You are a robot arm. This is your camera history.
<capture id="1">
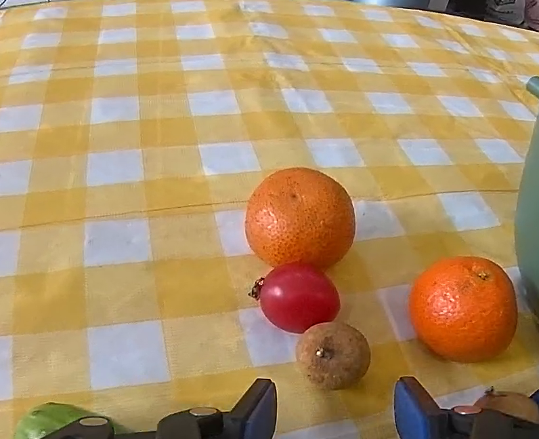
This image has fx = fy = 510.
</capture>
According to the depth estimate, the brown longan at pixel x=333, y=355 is one hundred seventy-three millimetres from the camera.
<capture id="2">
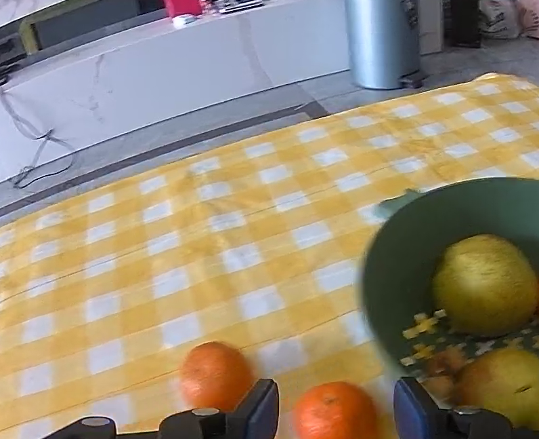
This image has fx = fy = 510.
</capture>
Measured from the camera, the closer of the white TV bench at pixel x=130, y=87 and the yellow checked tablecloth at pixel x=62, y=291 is the yellow checked tablecloth.
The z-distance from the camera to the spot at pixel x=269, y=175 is five hundred twenty-two millimetres.
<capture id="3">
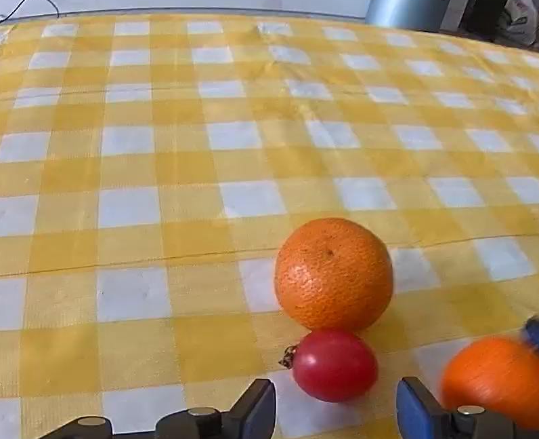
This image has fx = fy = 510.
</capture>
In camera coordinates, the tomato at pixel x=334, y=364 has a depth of one hundred sixty-nine millimetres.
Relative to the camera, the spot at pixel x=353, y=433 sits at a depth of one hundred seventy-two millimetres.
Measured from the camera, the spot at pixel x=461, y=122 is three hundred sixty millimetres away.
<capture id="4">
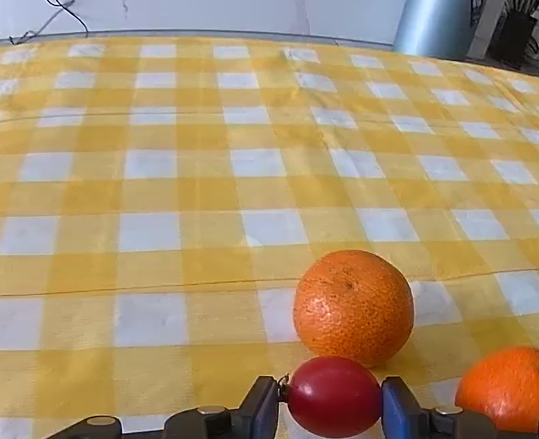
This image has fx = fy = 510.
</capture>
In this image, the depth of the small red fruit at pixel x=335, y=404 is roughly one hundred thirty-four millimetres.
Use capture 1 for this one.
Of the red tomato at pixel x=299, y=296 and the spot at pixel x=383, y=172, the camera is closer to the red tomato at pixel x=299, y=296.
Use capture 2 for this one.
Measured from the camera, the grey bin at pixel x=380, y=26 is one thousand five hundred twenty-nine millimetres away.
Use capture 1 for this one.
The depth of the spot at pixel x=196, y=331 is one hundred ninety-eight millimetres.
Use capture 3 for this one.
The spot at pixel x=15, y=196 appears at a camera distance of two hundred forty millimetres.
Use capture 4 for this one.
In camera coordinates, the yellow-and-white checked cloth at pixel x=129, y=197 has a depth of two hundred sixty-four millimetres.
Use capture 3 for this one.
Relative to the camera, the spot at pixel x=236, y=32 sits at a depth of four hundred seventeen millimetres.
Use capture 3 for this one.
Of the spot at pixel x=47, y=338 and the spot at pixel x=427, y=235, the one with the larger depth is the spot at pixel x=427, y=235.
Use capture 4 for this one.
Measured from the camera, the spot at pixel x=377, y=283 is one hundred eighty-four millimetres away.
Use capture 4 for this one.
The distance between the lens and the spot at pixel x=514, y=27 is one thousand seven hundred sixty-two millimetres.
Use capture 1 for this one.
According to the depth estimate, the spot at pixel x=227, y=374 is one hundred eighty-six millimetres from the camera.
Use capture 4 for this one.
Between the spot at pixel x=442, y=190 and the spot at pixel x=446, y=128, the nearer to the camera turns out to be the spot at pixel x=442, y=190.
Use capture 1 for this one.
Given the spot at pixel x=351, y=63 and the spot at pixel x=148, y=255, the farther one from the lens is the spot at pixel x=351, y=63.
